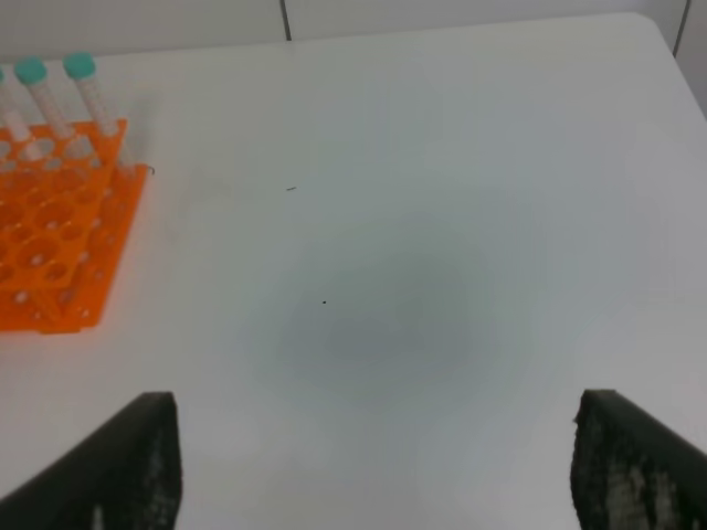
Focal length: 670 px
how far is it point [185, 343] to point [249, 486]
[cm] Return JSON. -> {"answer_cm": 11.5}
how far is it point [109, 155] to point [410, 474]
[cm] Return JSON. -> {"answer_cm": 32.4}
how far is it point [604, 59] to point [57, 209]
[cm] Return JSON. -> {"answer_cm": 49.7}
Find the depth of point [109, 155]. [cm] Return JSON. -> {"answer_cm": 51.4}
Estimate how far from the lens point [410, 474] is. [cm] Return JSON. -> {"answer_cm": 38.7}
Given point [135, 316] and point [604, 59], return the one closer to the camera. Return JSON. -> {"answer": "point [135, 316]"}
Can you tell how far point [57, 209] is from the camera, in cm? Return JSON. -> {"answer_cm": 48.2}
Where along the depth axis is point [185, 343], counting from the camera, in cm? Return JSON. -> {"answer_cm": 46.0}
